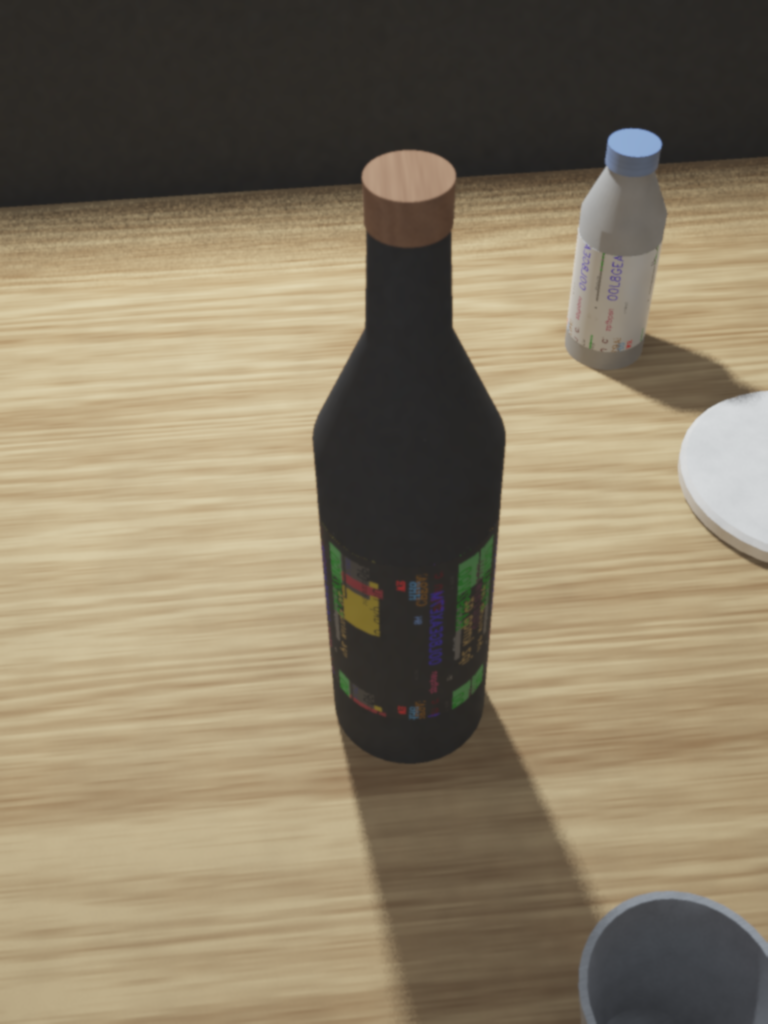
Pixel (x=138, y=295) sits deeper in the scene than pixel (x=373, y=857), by 284 mm.
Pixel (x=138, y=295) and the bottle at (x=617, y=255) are 334 mm apart.
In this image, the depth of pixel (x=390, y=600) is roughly 486 mm.
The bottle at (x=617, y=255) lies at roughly 706 mm from the camera.
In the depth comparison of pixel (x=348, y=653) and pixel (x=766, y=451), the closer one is pixel (x=348, y=653).
